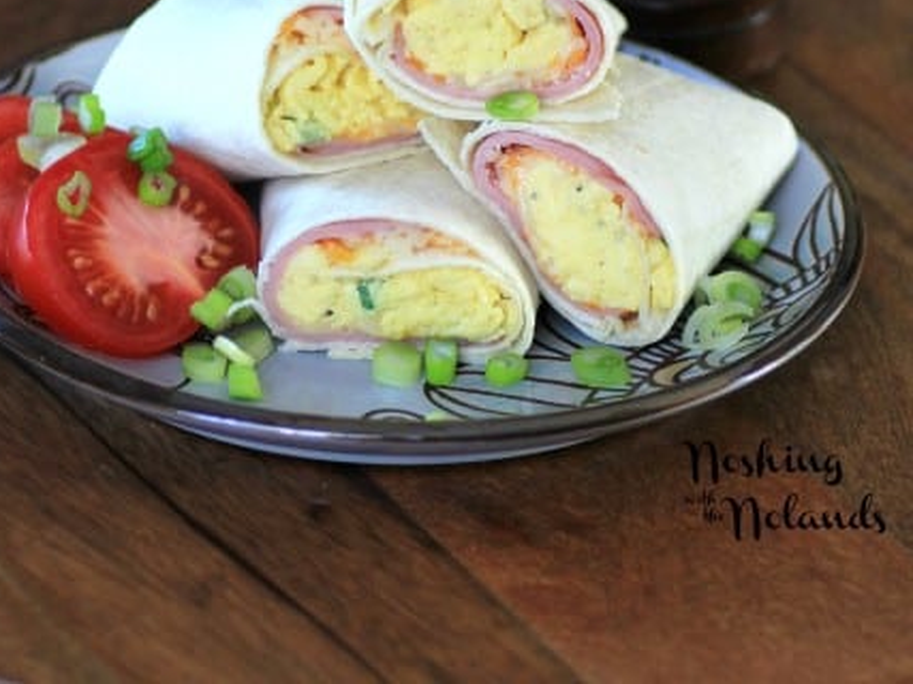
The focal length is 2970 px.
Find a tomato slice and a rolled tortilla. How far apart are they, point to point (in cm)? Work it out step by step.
Tomato slice: pixel (127, 249), depth ~ 71.8 cm
Rolled tortilla: pixel (625, 193), depth ~ 71.3 cm
Difference across the image ~ 12.1 cm
Depth difference = 71.8 - 71.3 = 0.5 cm
Total distance = sqrt(difference across the image**2 + depth difference**2) = sqrt(12.1**2 + 0.5**2) = 12.1 cm
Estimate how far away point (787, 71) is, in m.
0.866
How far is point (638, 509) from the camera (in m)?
0.675
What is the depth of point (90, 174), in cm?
72.0
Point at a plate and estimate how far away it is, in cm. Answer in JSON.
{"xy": [426, 411], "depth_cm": 69.2}
